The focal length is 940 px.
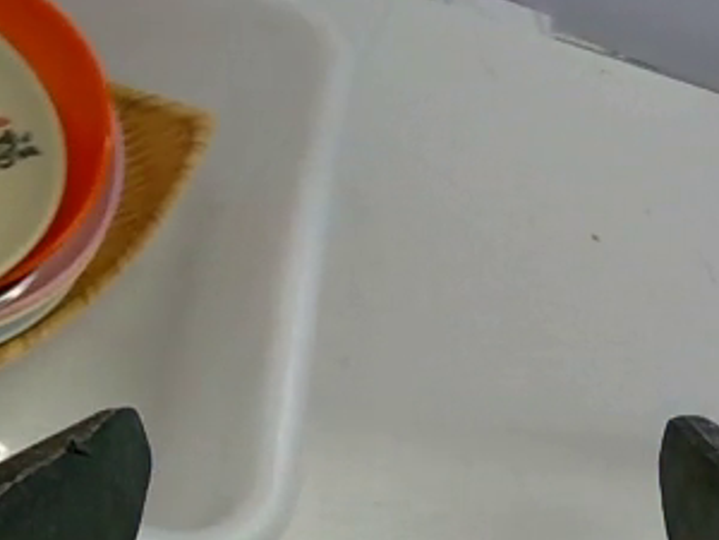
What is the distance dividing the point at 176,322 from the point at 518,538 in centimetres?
22.0

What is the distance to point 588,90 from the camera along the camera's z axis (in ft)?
2.625

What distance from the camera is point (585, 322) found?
633mm

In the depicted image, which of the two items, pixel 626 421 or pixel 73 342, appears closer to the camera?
pixel 73 342

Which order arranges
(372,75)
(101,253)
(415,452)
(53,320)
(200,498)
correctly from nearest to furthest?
(200,498) < (53,320) < (101,253) < (415,452) < (372,75)

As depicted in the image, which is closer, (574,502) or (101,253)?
(101,253)

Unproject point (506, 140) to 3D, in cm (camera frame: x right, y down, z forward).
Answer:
(11.2, -9.7, 71.2)

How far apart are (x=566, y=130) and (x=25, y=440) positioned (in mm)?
487

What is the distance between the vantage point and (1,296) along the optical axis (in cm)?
38.0

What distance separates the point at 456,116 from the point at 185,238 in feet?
0.864

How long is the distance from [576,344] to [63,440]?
20.56 inches

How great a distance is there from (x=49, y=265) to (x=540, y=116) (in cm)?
45.4

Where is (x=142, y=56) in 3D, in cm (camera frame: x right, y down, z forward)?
(-11.0, -10.8, 49.7)

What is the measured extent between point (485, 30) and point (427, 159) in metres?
0.181

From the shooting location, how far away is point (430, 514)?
0.496 m

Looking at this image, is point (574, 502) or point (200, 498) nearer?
point (200, 498)

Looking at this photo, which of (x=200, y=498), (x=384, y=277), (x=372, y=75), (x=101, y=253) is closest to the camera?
(x=200, y=498)

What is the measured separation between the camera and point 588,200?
713mm

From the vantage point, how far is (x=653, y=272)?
694mm

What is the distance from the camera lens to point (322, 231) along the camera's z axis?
41.1cm

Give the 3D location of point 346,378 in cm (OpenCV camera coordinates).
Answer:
(-0.7, 6.0, 52.5)

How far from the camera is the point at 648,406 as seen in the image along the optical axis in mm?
612

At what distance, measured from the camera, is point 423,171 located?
2.137 ft
